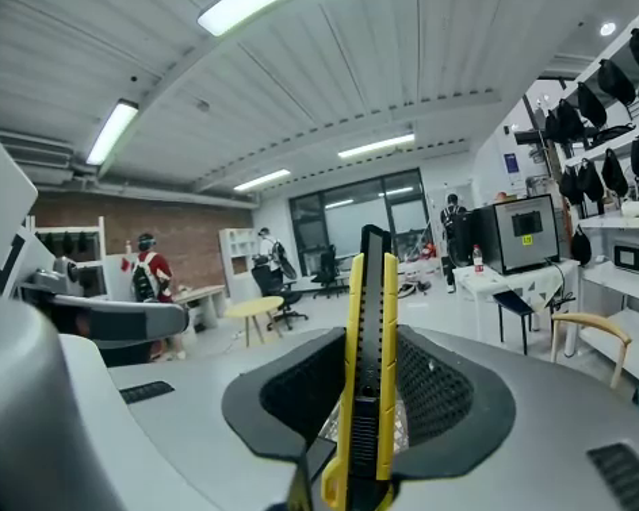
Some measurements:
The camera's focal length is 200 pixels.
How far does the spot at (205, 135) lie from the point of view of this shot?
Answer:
2.43 m
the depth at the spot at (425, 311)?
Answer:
2.42 m
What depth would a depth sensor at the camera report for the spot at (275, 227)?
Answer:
5.26 m
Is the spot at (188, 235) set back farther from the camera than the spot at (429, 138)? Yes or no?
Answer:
yes
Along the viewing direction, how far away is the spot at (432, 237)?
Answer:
3.87 m
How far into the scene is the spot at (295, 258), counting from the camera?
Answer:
5.19 m
